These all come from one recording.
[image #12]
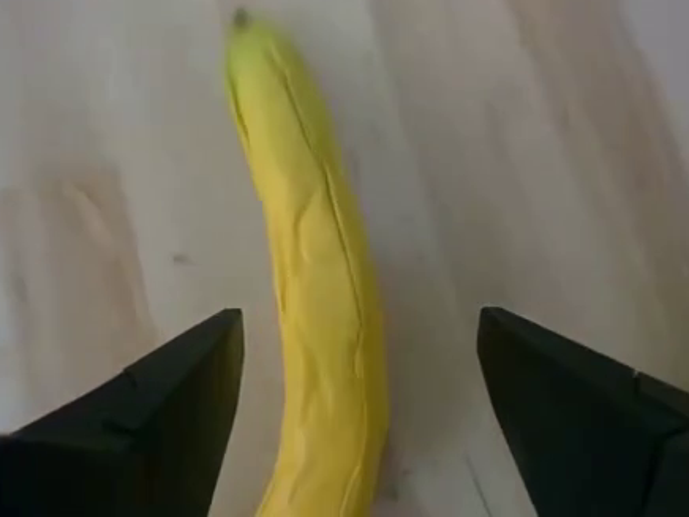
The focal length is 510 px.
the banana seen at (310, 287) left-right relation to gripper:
left
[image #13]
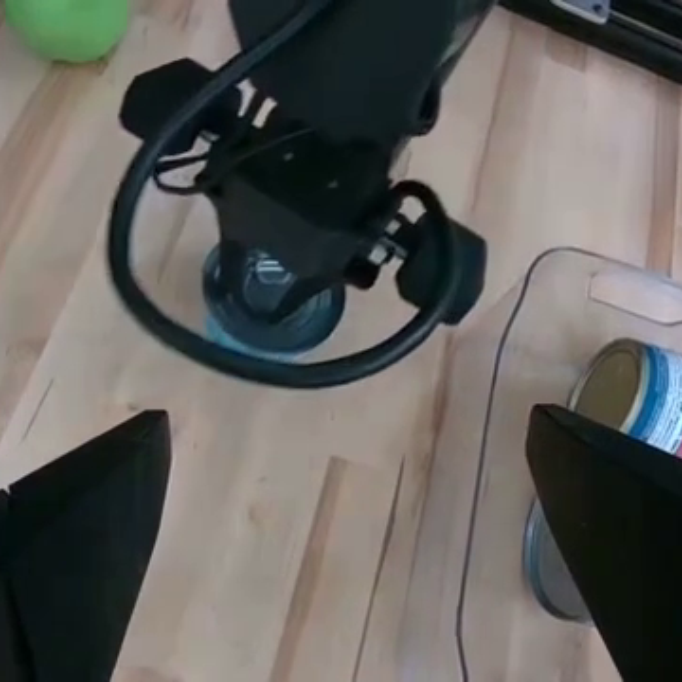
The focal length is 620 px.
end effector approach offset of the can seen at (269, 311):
22.8cm
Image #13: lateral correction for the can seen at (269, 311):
left 3.1cm
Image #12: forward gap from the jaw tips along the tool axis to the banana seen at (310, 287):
1.6cm
